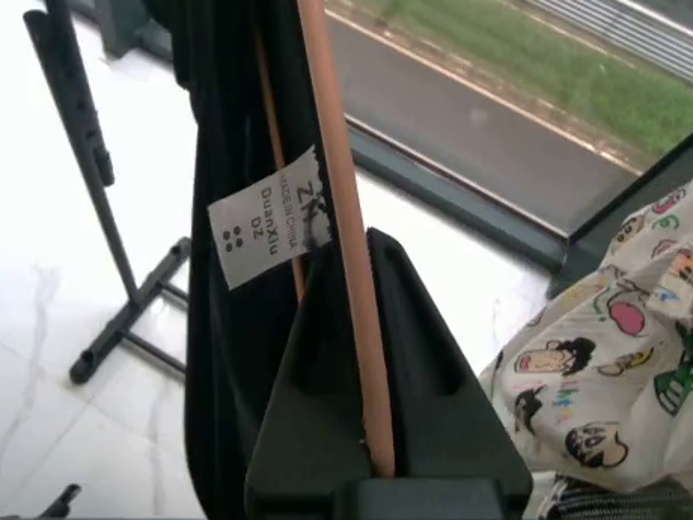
Q1. Find the distance between the point at (x=167, y=365) and the camera.
A1. 114 cm

Q2. Let me know the depth of the point at (x=0, y=94).
A2. 139 cm

Q3. Guess how far the point at (x=85, y=263) is from the lens.
A3. 121 cm

Q4. How far away does the point at (x=470, y=311) sit from the point where this was shot?
A4. 145 cm

